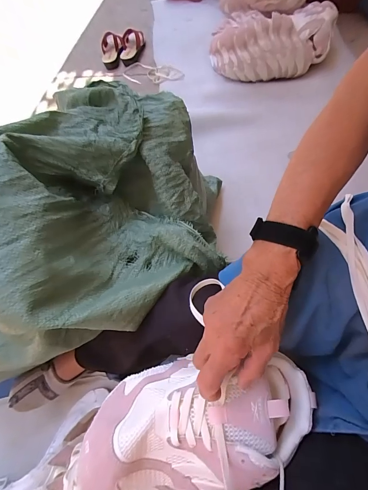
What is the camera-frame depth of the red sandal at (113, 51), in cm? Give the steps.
Opposite edges: (110, 31), (110, 70)
Real span parallel to the image plane ≈ 17.5 cm
Apparent span = 70 − 31 = 39 px
Focal length ≈ 280 px
Depth = focal length × real span / apparent span = 280 × 17.5 / 39 = 125.6 cm
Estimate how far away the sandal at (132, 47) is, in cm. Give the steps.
Opposite edges: (131, 28), (128, 66)
Real span parallel to the image plane ≈ 17.3 cm
Apparent span = √((131 − 128)² + (66 − 28)²) = 38 px
Depth = focal length × real span / apparent span = 280 × 17.3 / 38 = 127.5 cm
